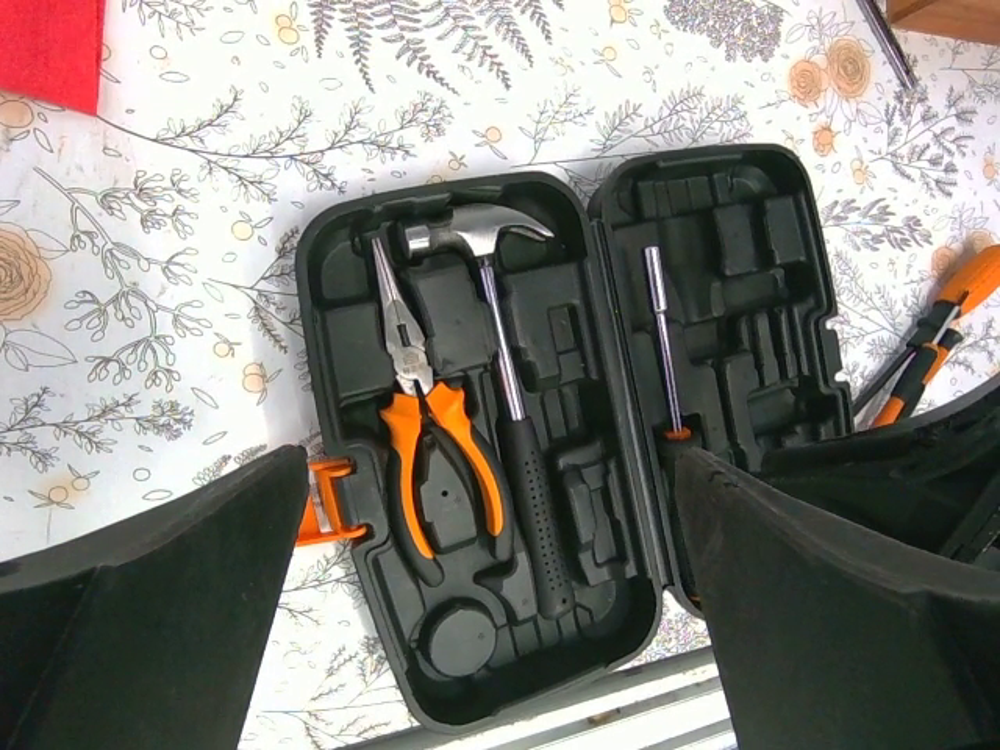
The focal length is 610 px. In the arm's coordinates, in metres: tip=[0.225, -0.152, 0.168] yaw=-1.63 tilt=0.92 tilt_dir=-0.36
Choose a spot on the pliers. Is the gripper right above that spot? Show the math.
Pliers: pixel (422, 402)
Going straight down, the gripper lands at: (385, 419)
Gap right in the picture ≈ 0.019 m
Gap up in the picture ≈ 0.007 m
Picture right, in the arm's axes = (cos(yaw), sin(yaw)) = (cos(-1.63), sin(-1.63)) = (-0.059, -0.998)
Picture up, in the arm's axes = (-sin(yaw), cos(yaw)) = (0.998, -0.059)
Move = gap right · picture right + gap up · picture up = 0.019 · (-0.059, -0.998) + 0.007 · (0.998, -0.059) = (0.006, -0.019) m
New position = tip + move = (0.225, -0.152) + (0.006, -0.019) = (0.231, -0.171) m
Distance to move = √(0.006² + (-0.019)²) = 0.01992 m
Lined up (within 0.02 m)? 0.01992 < 0.02, so yes
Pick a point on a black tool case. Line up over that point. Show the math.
Black tool case: pixel (727, 211)
Going straight down, the gripper lands at: (385, 419)
Gap right in the picture ≈ 0.191 m
Gap up in the picture ≈ 0.111 m
Picture right, in the arm's axes = (cos(yaw), sin(yaw)) = (cos(-1.63), sin(-1.63)) = (-0.059, -0.998)
Picture up, in the arm's axes = (-sin(yaw), cos(yaw)) = (0.998, -0.059)
Move = gap right · picture right + gap up · picture up = 0.191 · (-0.059, -0.998) + 0.111 · (0.998, -0.059) = (0.100, -0.197) m
New position = tip + move = (0.225, -0.152) + (0.100, -0.197) = (0.325, -0.349) m
Distance to move = √(0.100² + (-0.197)²) = 0.221 m
Lined up before moving (within 0.02 m)? 0.221 ≥ 0.02, so no
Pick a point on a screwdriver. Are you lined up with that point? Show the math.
Screwdriver: pixel (974, 282)
Going straight down, the gripper lands at: (385, 419)
Gap right in the picture ≈ 0.418 m
Gap up in the picture ≈ 0.085 m
Picture right, in the arm's axes = (cos(yaw), sin(yaw)) = (cos(-1.63), sin(-1.63)) = (-0.059, -0.998)
Picture up, in the arm's axes = (-sin(yaw), cos(yaw)) = (0.998, -0.059)
Move = gap right · picture right + gap up · picture up = 0.418 · (-0.059, -0.998) + 0.085 · (0.998, -0.059) = (0.060, -0.422) m
New position = tip + move = (0.225, -0.152) + (0.060, -0.422) = (0.285, -0.574) m
Distance to move = √(0.060² + (-0.422)²) = 0.426 m
Lined up (within 0.02 m)? 0.426 ≥ 0.02, so no
